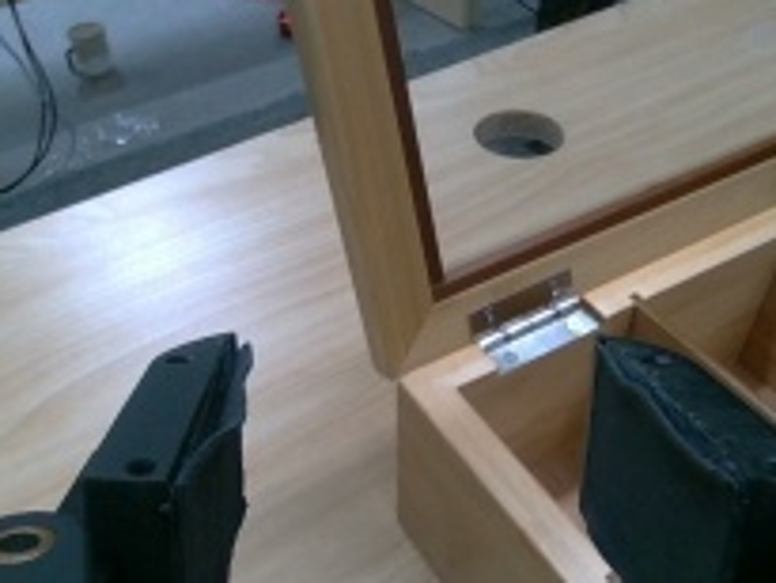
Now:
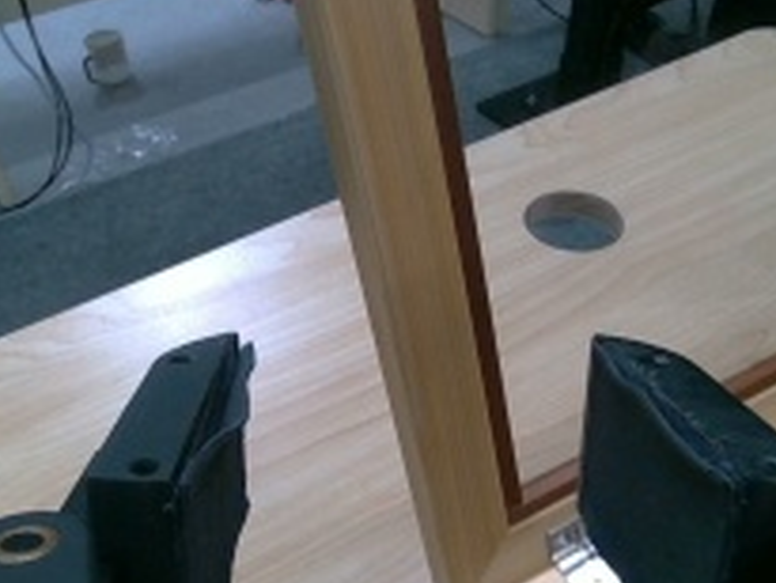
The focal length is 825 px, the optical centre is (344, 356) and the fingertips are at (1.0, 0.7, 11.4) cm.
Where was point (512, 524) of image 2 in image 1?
[437, 300]
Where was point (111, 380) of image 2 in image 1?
[92, 267]
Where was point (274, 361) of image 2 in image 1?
[243, 248]
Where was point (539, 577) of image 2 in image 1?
[463, 350]
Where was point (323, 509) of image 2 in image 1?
[287, 360]
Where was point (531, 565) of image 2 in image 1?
[456, 341]
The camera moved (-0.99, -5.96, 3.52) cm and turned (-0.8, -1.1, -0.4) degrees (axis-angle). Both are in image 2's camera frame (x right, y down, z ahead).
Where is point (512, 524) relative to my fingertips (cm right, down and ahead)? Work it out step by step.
Match in image 1: (437, 300)
Lens distortion: small
With the camera's turn undone = (437, 300) rotated by (0.8, 1.1, 0.4) degrees = (454, 289)
Disparity in y = 289 − 524 = -235 px
Pixels from centre = 289 − 356 = -67 px
Depth = (focal length × move down − pixels from centre × move ahead) ÷ disparity = (825 × (-5.96) − (-67) × 3.52) ÷ (-235) = (-4917 − (-235.84)) ÷ (-235) = -4681.16 ÷ (-235) = 19.9 cm
Right of the camera = (x − centre x) × depth ÷ focal length = (512 − 344) × 19.9 ÷ 825 = 4.1 cm
Down from the camera = (y − centre y) × depth ÷ focal length = (524 − 356) × 19.9 ÷ 825 = 4.1 cm
From the fingertips = (right, down, depth) − fingertips = (4.1, 4.1, 19.9) − (1.0, 0.7, 11.4) = (3.1, 3.4, 8.5) cm
Would closing now pinch that exact spot? no
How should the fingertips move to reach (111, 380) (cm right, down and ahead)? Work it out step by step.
Match in image 1: (92, 267)
Lens distortion: small
With the camera's turn undone = (92, 267) rotated by (0.8, 1.1, 0.4) degrees = (109, 254)
Disparity in y = 254 − 380 = -126 px
Pixels from centre = 254 − 356 = -102 px
Depth = (focal length × move down − pixels from centre × move ahead) ÷ disparity = (825 × (-5.96) − (-102) × 3.52) ÷ (-126) = (-4917 − (-359.04)) ÷ (-126) = -4557.96 ÷ (-126) = 36.2 cm
Right of the camera = (x − centre x) × depth ÷ focal length = (111 − 344) × 36.2 ÷ 825 = -10.2 cm
Down from the camera = (y − centre y) × depth ÷ focal length = (380 − 356) × 36.2 ÷ 825 = 1.1 cm
From the fingertips = (right, down, depth) − fingertips = (-10.2, 1.1, 36.2) − (1.0, 0.7, 11.4) = (-11.2, 0.4, 24.8) cm
Would closing now pinch that exact spot? no
